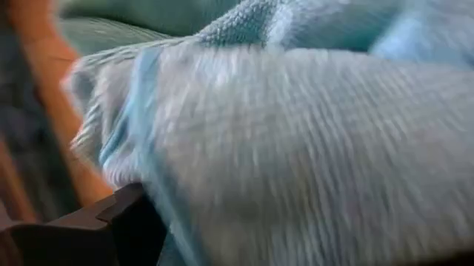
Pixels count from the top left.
1. How should the TCP move, along its own three axes, to reach the towel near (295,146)? In cm, please. Answer in JSON. Use signs: + is right and down and forward.
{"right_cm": 0.5, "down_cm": -3.0, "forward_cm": -3.6}
